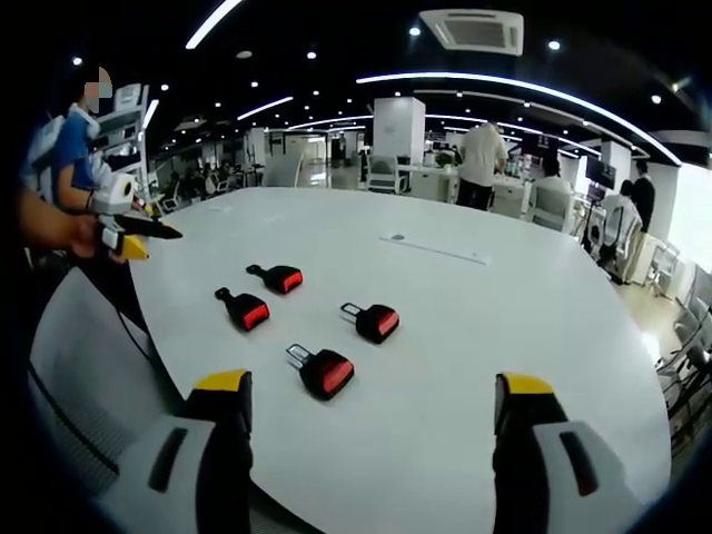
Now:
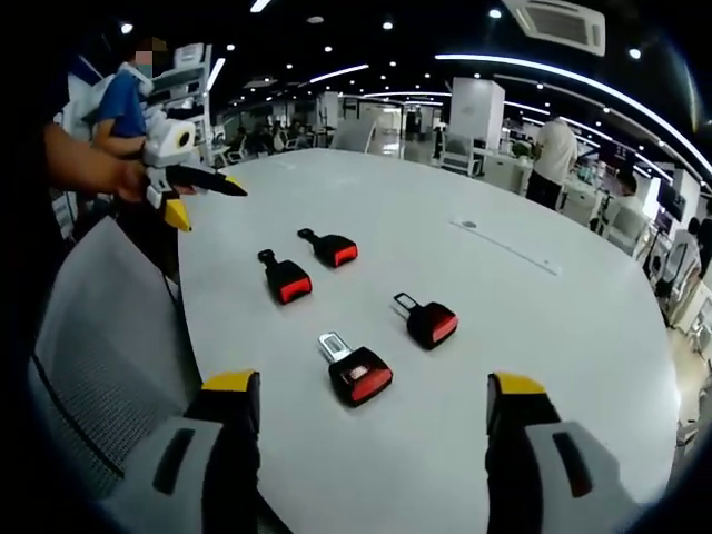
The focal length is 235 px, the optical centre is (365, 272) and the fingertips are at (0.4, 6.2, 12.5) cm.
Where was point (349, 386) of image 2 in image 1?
[320, 382]
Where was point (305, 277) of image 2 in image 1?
[262, 304]
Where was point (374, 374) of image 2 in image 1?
[338, 368]
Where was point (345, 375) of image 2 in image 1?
[314, 374]
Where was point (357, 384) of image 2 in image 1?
[326, 378]
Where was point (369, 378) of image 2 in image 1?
[335, 373]
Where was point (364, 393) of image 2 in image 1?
[333, 385]
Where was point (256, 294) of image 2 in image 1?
[220, 326]
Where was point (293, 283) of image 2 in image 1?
[253, 310]
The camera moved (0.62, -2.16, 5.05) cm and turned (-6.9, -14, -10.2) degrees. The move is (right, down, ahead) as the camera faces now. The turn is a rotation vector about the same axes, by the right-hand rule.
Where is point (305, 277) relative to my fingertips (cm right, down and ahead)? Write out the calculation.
Same point in image 1: (262, 304)
Lens distortion: too large to triangulate
Estimated depth ≈ 31.0 cm
Right of the camera ≈ -8.2 cm
Down from the camera ≈ 0.7 cm
Offset = (right, down, depth) − fingertips = (-8.2, 0.7, 31.0) − (0.4, 6.2, 12.5) = (-8.6, -5.5, 18.5) cm
Between the fingers? no
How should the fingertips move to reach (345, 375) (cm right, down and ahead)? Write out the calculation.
Same point in image 1: (314, 374)
Lens distortion: small
With the camera's turn undone = (314, 374) rotated by (6.9, 14, 10.2) degrees = (359, 335)
Disparity in y = 335 − 375 = -40 px
Pixels from centre = 335 − 272 = 63 px
Depth = (focal length × move down − pixels from centre × move ahead) ÷ disparity = (235 × (-2.16) − 63 × 5.05) ÷ (-40) = (-507.6 − 318.15) ÷ (-40) = -825.75 ÷ (-40) = 20.6 cm
Right of the camera ≈ -1.9 cm
Down from the camera ≈ 9.7 cm
Offset = (right, down, depth) − fingertips = (-1.9, 9.7, 20.6) − (0.4, 6.2, 12.5) = (-2.3, 3.5, 8.1) cm
Between the fingers? no
